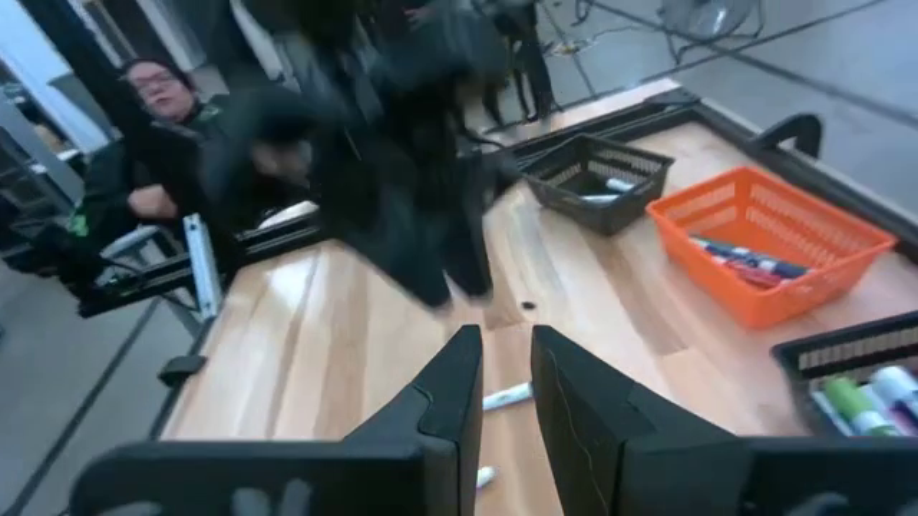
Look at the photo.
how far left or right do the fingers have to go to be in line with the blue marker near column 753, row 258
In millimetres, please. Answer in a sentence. Compared with the fingertips, the blue marker near column 753, row 258 sits off to the side by 251 millimetres to the right.
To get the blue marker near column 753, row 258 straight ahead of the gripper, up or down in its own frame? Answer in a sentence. In the gripper's frame, pointing straight at the blue marker near column 753, row 258 requires the gripper to move down.
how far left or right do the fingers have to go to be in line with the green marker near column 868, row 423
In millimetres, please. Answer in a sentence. Compared with the fingertips, the green marker near column 868, row 423 sits off to the side by 232 millimetres to the right.
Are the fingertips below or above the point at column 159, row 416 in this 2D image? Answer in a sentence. The fingertips appear above the point at column 159, row 416 in the 2D image.
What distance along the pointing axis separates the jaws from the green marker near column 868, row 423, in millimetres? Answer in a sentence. The approach depth from the fingertips to the green marker near column 868, row 423 is about 127 millimetres.
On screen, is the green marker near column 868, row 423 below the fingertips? Yes.
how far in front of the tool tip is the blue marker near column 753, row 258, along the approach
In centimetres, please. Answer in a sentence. Projected onto the approach axis, the distance from the fingertips to the blue marker near column 753, row 258 comes to 29.1 centimetres.
